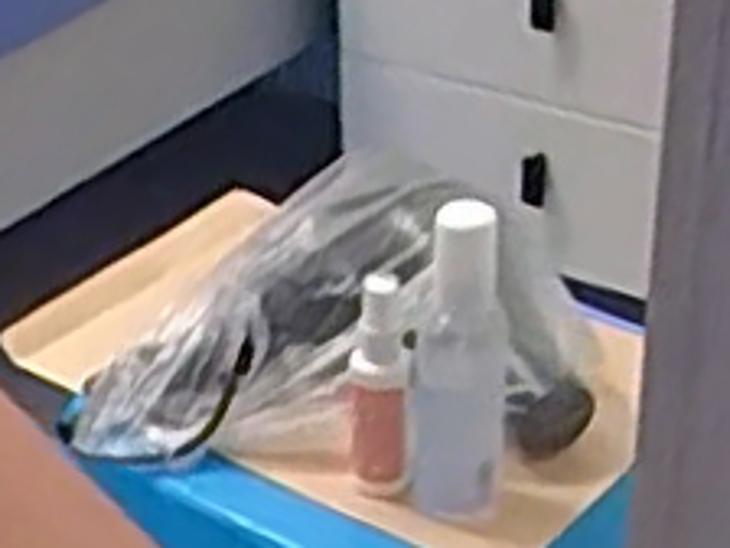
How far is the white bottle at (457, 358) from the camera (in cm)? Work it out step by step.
Edge pixels: (457, 199), (455, 521)
Real size ≈ 15.4 cm
Size in pixels = √((457 − 455)² + (521 − 199)²) = 322 px
Focal length ≈ 1840 px
Depth = focal length × real size / size in pixels = 1840 × 15.4 / 322 = 88.0 cm
